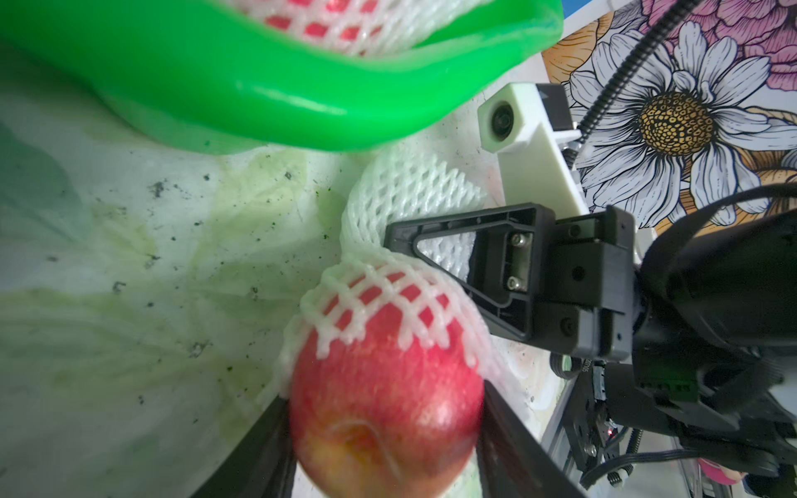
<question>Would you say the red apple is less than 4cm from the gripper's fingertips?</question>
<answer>yes</answer>
